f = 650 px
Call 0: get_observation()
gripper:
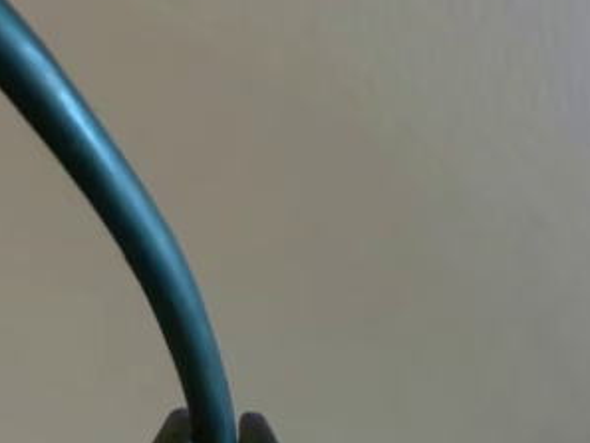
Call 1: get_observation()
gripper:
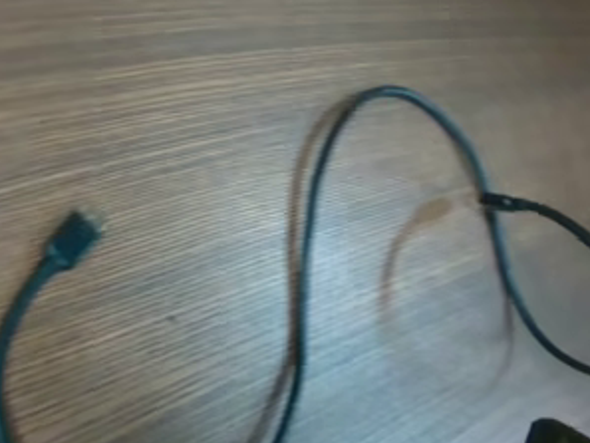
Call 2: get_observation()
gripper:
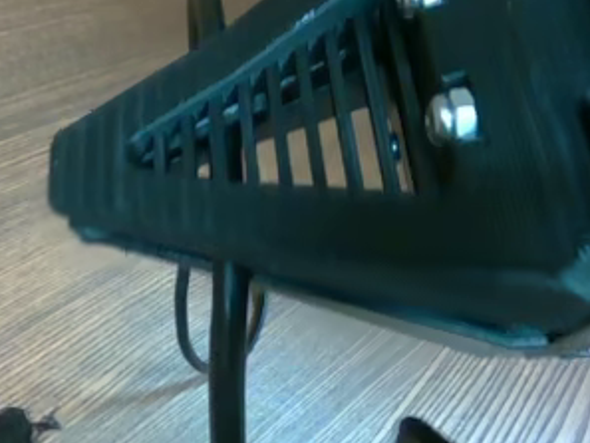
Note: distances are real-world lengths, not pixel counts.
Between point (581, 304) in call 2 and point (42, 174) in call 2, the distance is 32.8cm.
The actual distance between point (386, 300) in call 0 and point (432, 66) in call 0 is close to 13.8cm.
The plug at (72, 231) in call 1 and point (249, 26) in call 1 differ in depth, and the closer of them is the plug at (72, 231) in call 1.
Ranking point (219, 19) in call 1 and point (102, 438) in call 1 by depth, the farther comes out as point (219, 19) in call 1.
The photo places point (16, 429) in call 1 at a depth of 22.9cm.
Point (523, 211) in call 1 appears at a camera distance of 44.7cm.
